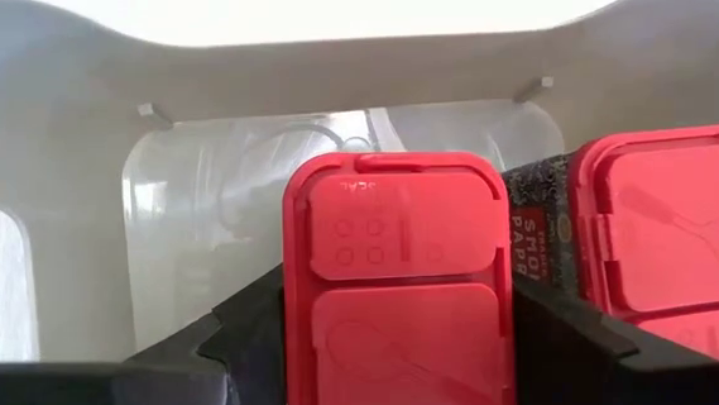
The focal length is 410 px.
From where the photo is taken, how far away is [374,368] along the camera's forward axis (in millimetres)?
79

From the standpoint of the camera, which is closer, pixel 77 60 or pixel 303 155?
pixel 77 60

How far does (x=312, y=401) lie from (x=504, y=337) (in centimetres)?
4.0

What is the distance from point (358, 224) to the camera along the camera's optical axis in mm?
81

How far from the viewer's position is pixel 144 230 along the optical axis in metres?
0.155

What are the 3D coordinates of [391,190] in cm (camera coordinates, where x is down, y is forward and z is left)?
(-0.2, 8.3, -0.6)

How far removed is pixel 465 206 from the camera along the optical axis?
0.084m

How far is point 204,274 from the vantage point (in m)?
0.156

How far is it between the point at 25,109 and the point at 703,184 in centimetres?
15.7

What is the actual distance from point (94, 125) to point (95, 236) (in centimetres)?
4.0

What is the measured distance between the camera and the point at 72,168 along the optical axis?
124 mm

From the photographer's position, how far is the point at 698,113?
0.377 ft

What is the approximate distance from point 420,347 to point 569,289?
4.2 centimetres

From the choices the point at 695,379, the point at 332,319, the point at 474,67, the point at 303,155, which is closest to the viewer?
the point at 695,379

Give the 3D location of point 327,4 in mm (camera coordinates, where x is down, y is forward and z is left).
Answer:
(-84, 174, 13)

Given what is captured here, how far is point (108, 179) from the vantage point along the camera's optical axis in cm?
14.8

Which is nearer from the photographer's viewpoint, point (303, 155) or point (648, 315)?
point (648, 315)

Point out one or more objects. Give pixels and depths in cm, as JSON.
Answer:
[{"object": "red box", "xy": [397, 309], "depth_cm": 8.0}]
